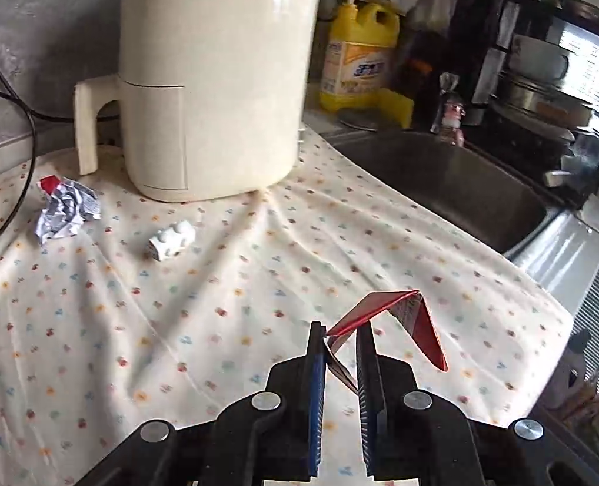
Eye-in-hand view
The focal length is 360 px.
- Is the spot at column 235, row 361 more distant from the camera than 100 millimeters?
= Yes
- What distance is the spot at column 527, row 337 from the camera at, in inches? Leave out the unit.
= 10.8
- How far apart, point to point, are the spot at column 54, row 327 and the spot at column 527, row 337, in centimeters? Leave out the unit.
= 41.1
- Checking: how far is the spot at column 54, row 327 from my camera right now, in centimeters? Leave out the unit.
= 24.3
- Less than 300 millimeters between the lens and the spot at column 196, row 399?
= Yes
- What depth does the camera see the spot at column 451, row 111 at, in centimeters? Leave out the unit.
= 52.2
